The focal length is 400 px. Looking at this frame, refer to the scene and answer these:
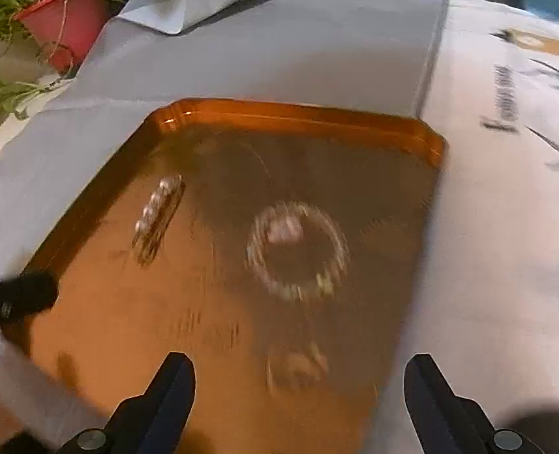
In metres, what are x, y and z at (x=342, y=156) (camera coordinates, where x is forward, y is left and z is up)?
(0.283, -0.044, 0.051)

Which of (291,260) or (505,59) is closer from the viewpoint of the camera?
(291,260)

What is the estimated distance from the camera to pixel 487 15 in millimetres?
438

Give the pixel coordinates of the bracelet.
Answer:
(299, 246)

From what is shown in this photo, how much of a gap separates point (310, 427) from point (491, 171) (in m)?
0.202

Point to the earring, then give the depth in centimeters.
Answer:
(159, 220), 27.5 centimeters

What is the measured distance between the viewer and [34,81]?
62.1 centimetres

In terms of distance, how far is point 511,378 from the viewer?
15.6cm

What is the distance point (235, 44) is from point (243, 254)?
343 mm

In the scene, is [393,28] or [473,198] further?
[393,28]

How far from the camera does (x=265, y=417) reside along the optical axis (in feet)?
0.558

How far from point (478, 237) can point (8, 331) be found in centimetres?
32.0

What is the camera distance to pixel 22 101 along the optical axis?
0.560 meters

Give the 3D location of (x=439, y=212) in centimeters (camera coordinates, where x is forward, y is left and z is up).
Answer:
(23.1, -9.7, 1.0)

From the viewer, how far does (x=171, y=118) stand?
357mm

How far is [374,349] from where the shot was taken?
18.3 cm

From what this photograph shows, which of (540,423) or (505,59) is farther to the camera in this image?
(505,59)

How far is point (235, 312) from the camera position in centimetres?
21.3

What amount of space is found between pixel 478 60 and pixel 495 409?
1.125ft
